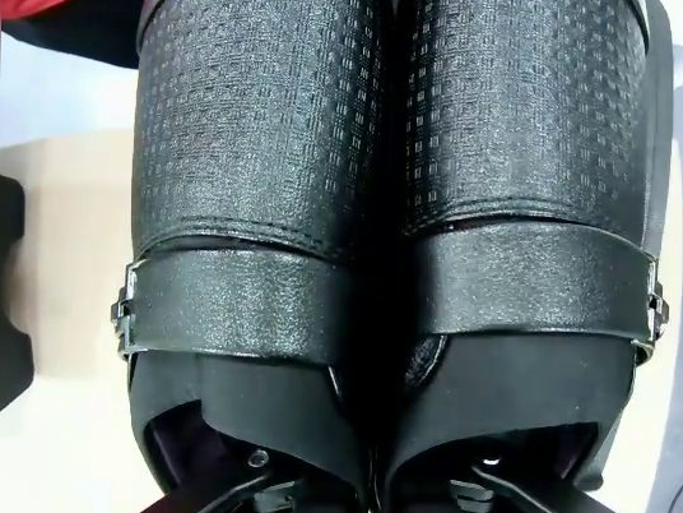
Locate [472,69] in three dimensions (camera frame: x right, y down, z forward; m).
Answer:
(0.030, -0.044, 0.100)

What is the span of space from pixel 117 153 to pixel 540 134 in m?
0.29

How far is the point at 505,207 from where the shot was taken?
0.10 metres

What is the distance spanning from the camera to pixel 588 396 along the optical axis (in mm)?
87

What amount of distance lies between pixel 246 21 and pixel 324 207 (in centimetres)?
5.0

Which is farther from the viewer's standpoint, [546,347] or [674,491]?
[674,491]

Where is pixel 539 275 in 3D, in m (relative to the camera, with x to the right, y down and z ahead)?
(0.041, 0.004, 0.089)

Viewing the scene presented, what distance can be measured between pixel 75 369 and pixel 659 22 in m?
0.41

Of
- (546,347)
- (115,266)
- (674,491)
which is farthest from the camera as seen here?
(674,491)

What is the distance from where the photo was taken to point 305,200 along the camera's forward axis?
103 mm

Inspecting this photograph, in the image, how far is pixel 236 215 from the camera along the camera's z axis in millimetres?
101

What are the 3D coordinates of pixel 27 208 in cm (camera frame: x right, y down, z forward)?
(-25.3, -3.9, 31.1)

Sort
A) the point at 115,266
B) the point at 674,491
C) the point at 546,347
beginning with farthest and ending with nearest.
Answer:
the point at 674,491, the point at 115,266, the point at 546,347

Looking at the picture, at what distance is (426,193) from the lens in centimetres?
10.7

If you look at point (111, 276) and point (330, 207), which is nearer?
point (330, 207)

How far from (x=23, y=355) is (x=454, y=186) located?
0.36 metres

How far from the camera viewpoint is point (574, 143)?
9.4 cm

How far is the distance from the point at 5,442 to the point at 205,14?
0.42 m

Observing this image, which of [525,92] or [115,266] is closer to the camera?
[525,92]

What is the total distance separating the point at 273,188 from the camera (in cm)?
10.1

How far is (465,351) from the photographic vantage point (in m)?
0.09

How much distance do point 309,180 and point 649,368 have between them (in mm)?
277

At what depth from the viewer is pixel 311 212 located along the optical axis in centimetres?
10.3
